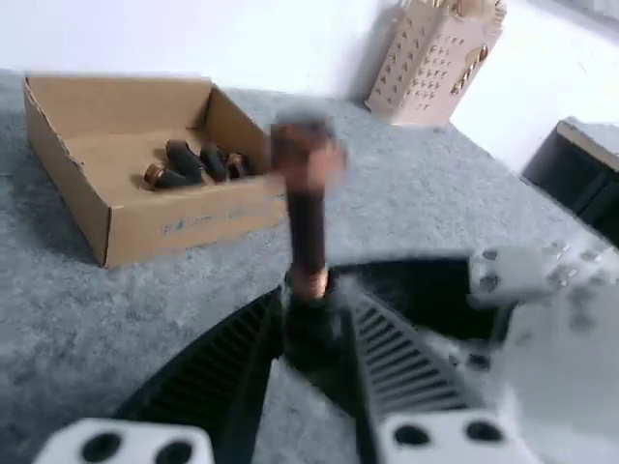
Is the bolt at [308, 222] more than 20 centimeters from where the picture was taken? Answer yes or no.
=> no
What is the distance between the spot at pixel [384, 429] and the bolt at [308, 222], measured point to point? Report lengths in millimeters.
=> 50 millimeters
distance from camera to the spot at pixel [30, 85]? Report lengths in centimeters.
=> 30.6 centimeters
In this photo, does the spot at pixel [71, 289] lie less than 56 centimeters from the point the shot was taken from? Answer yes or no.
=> yes
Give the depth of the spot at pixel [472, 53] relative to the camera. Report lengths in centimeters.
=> 61.3 centimeters
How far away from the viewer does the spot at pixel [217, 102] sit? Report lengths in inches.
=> 15.8 inches
